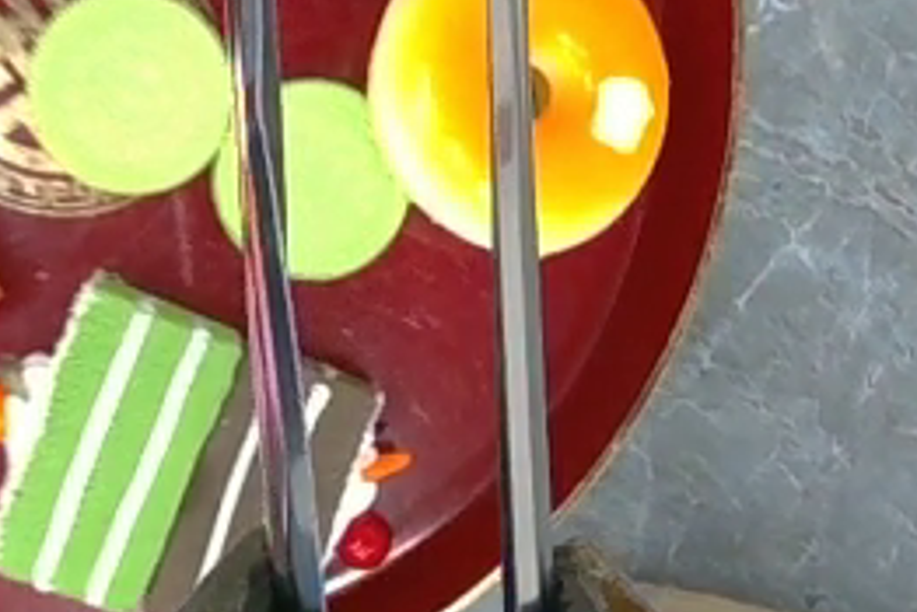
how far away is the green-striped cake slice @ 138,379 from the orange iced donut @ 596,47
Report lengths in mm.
121

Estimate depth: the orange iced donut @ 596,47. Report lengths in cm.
29.5

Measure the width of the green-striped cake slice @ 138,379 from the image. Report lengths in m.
0.035

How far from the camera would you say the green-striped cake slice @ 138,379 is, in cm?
28.8

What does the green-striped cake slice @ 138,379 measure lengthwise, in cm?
6.5

